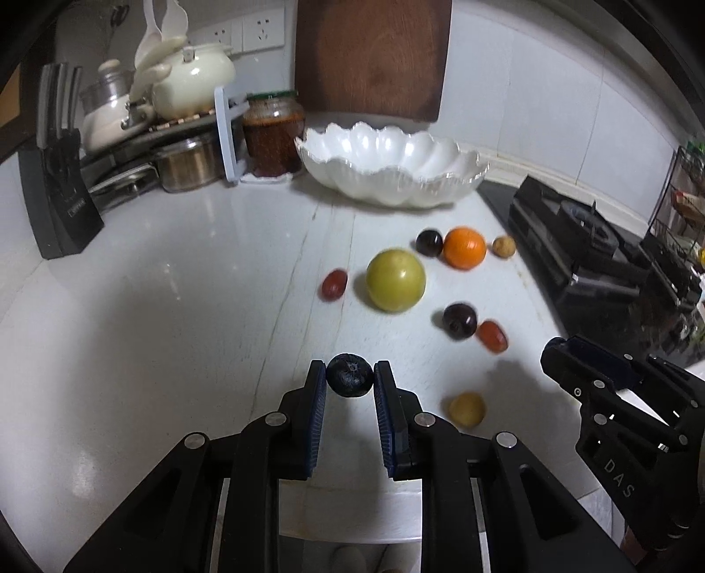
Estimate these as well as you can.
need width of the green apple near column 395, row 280 About 4.6cm
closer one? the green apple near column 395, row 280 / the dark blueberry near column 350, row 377 The dark blueberry
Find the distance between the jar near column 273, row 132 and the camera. About 33.5cm
